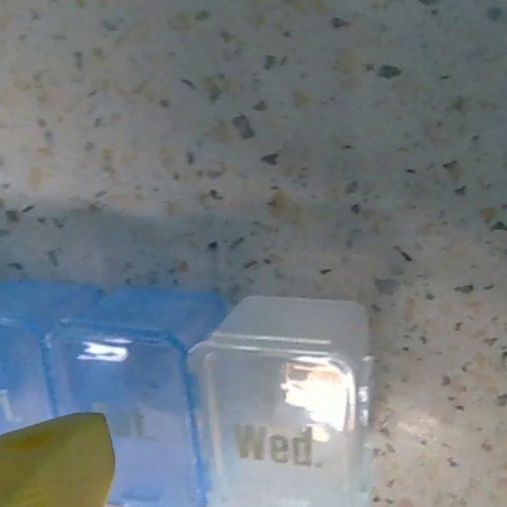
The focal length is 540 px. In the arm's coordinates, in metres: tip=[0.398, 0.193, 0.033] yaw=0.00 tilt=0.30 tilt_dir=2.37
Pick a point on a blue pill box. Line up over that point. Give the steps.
Blue pill box: pixel (119, 356)
Where the gripper would land: (323, 435)
Gap right in the picture ≈ -0.037 m
Gap up in the picture ≈ 0.013 m
Picture right, in the arm's axes = (cos(yaw), sin(yaw)) = (cos(0.00), sin(0.00)) = (1.000, 0.000)
Picture up, in the arm's axes = (-sin(yaw), cos(yaw)) = (0.000, 1.000)
Move = gap right · picture right + gap up · picture up = -0.037 · (1.000, 0.000) + 0.013 · (0.000, 1.000) = (-0.037, 0.013) m
New position = tip + move = (0.398, 0.193) + (-0.037, 0.013) = (0.361, 0.206) m
Distance to move = √((-0.037)² + 0.013²) = 0.039 m
Lined up to begin with (within 0.02 m)? 0.039 ≥ 0.02, so no
